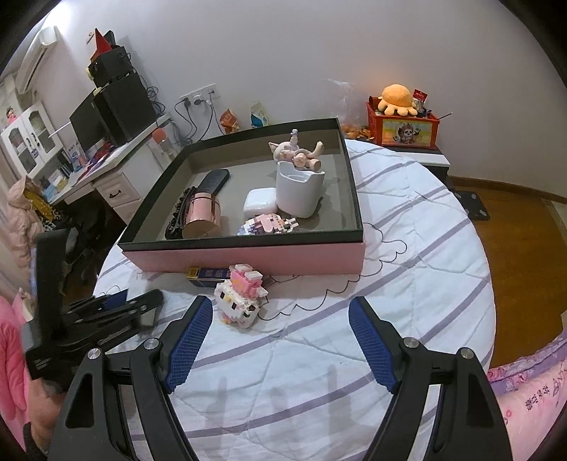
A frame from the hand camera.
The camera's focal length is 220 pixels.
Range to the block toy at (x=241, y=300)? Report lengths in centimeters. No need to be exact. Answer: The block toy at (x=241, y=300) sits about 18cm away.
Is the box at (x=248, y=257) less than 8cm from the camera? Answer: no
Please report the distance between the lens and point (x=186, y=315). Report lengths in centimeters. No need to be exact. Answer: Around 9cm.
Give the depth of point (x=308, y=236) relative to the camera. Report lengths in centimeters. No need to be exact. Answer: Roughly 17cm from the viewpoint.
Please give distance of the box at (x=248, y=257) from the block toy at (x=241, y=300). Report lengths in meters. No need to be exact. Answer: Just about 0.04m.
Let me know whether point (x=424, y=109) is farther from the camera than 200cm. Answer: no
